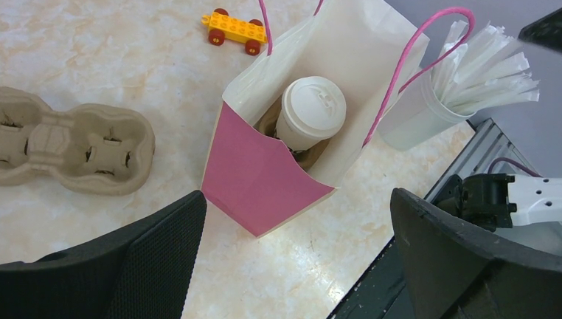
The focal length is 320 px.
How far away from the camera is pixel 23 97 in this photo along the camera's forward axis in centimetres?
37.2

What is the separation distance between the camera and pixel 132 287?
8.7cm

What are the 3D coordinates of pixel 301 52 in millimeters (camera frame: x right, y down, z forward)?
(25, -132, 389)

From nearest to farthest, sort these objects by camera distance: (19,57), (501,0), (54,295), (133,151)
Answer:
(54,295)
(133,151)
(19,57)
(501,0)

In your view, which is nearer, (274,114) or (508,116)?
(274,114)

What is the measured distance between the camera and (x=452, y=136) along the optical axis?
2.221 ft

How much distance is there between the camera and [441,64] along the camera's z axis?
44.1 cm

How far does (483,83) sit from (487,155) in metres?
0.28

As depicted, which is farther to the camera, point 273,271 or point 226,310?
point 273,271

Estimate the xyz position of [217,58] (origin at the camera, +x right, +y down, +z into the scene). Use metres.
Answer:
(-0.109, -0.175, 0.556)

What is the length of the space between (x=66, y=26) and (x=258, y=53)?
296mm

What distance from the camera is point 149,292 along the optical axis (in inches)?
3.78

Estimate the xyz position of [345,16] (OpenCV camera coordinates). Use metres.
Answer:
(0.073, -0.160, 0.351)

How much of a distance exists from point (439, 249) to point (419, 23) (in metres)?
0.77

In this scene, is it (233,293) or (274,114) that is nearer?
(233,293)

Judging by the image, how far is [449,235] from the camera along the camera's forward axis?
0.291 ft

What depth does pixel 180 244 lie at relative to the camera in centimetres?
11.9

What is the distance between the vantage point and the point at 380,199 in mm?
566

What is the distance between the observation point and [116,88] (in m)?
0.48

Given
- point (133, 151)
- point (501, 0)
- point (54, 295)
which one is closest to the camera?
point (54, 295)

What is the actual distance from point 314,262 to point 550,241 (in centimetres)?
56.9

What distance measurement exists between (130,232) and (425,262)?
9.5cm

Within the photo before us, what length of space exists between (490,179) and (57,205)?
1.983ft
